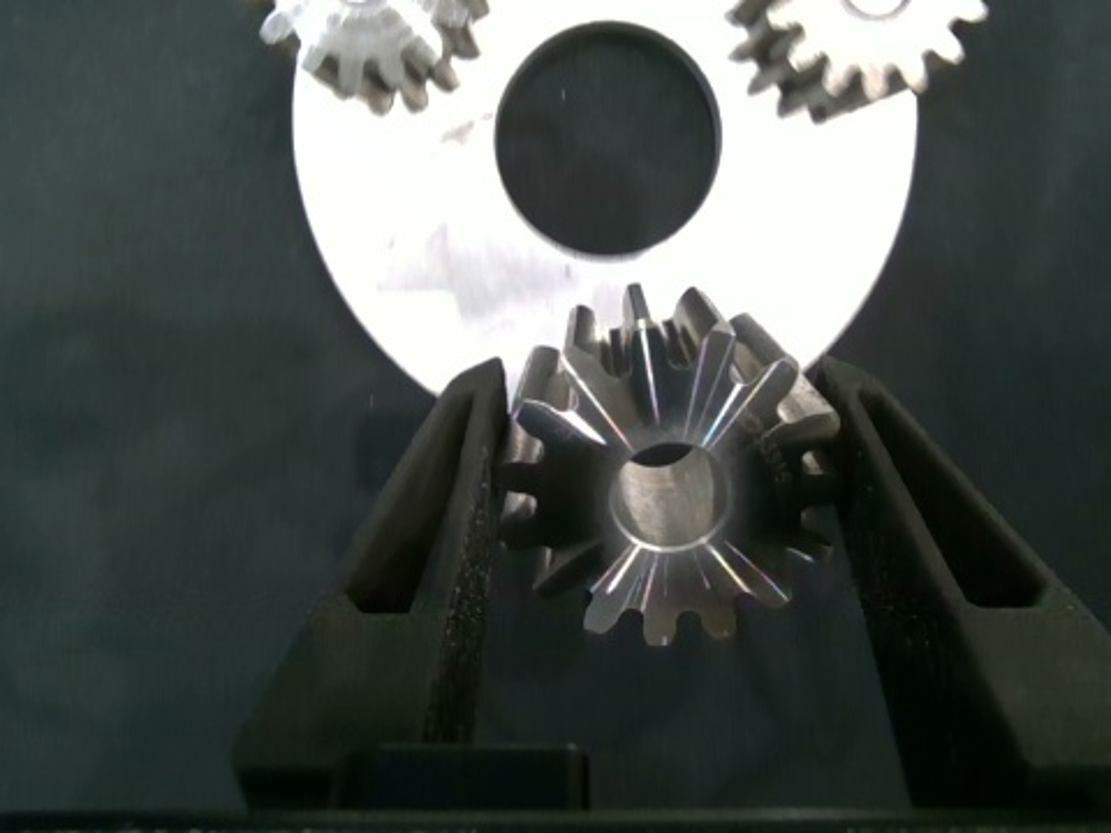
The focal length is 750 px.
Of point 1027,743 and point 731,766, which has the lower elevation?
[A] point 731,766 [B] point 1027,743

A

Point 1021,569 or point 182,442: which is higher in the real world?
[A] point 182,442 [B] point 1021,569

B

